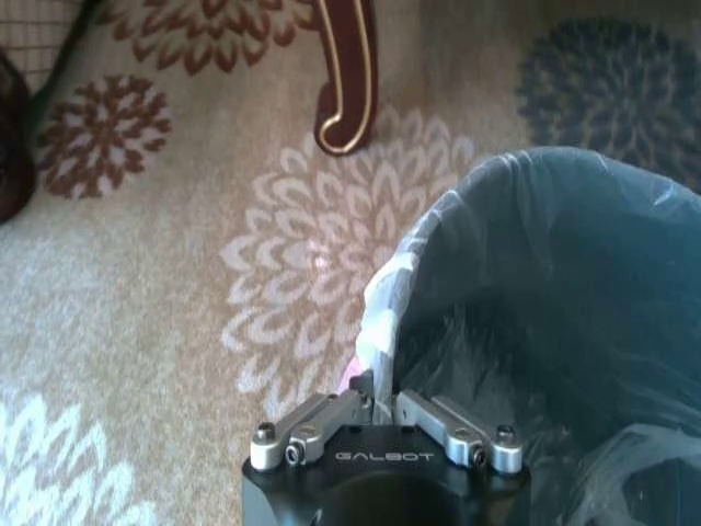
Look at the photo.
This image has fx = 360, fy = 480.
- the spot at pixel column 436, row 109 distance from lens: 60.4 centimetres.
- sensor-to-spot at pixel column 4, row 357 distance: 44.4 centimetres.
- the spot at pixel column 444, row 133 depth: 58.3 centimetres.
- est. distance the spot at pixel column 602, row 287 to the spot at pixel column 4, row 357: 64.0 centimetres.
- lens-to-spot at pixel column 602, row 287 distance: 21.7 centimetres.
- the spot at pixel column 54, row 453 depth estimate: 40.0 centimetres.
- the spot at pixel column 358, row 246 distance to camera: 50.5 centimetres.
